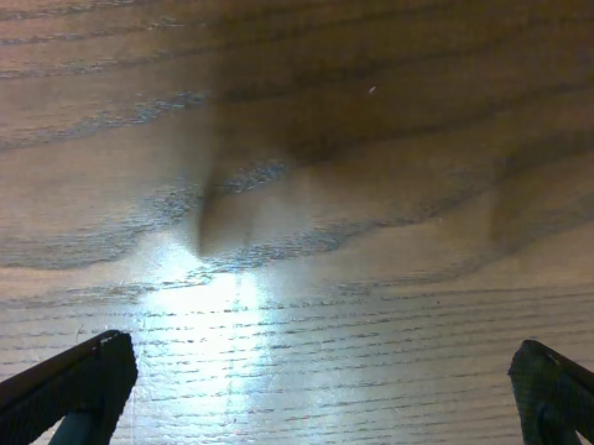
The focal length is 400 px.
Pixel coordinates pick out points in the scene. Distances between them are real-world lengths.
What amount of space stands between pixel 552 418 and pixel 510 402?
0.060m

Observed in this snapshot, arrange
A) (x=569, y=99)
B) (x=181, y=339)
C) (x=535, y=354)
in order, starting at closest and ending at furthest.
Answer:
(x=535, y=354)
(x=569, y=99)
(x=181, y=339)

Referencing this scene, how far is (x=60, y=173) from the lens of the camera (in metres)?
0.123

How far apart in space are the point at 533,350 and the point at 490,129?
0.196 feet

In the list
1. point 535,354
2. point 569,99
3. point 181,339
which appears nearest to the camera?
point 535,354

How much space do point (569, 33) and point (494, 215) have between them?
2.05 inches

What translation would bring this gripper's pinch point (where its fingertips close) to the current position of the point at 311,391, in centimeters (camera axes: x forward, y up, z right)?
(4.3, -2.4, 0.0)

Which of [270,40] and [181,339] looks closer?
[270,40]

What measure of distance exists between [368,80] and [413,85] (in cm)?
1.3

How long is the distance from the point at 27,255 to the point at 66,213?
0.068 ft

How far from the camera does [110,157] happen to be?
0.121 meters

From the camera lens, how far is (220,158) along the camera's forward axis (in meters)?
0.118

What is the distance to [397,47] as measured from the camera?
0.106m

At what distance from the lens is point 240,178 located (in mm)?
119

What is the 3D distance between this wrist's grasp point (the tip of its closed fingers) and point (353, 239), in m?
0.042

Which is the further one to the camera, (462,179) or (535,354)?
(462,179)

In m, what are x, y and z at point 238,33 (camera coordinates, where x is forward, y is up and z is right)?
(0.108, 0.051, -0.016)

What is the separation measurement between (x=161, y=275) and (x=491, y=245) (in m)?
0.103

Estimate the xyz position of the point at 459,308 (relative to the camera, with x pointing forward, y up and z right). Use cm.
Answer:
(12.5, -2.7, 5.2)

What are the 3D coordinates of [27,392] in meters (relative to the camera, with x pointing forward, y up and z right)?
(0.070, -0.029, -0.046)

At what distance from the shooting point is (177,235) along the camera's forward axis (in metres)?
0.126

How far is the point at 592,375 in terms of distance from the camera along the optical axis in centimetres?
7.2

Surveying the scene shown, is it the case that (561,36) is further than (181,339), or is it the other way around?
(181,339)

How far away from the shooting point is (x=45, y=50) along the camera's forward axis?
11.4 cm

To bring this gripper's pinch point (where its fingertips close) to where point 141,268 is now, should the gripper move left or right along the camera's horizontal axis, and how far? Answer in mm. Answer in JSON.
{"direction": "left", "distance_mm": 54}

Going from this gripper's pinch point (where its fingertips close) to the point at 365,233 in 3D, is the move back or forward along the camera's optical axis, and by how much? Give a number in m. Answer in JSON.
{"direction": "forward", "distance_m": 0.026}

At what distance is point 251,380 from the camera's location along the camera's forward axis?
5.46 inches
